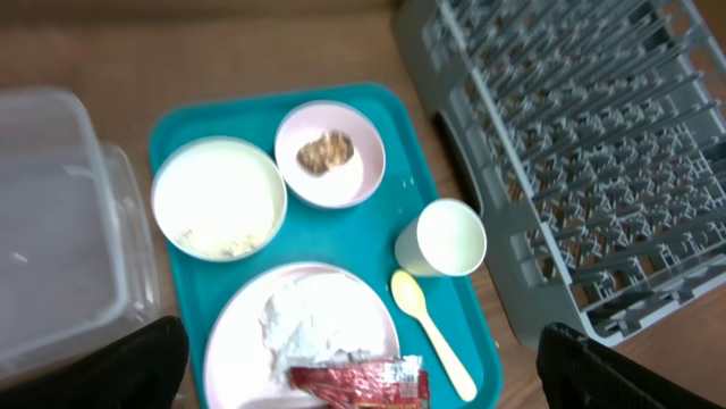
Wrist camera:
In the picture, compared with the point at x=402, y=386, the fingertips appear higher.
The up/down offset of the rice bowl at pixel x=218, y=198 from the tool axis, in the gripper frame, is 3.5 inches down.
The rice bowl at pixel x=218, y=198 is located 12.9 inches from the end effector's fingertips.
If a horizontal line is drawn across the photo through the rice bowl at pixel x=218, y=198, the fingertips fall below it.
